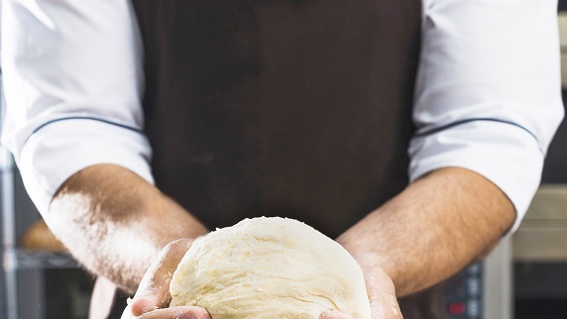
What's the depth to the ball of raw dough at (268, 287)? (Unit: mm) Leave out the unit.
=> 981
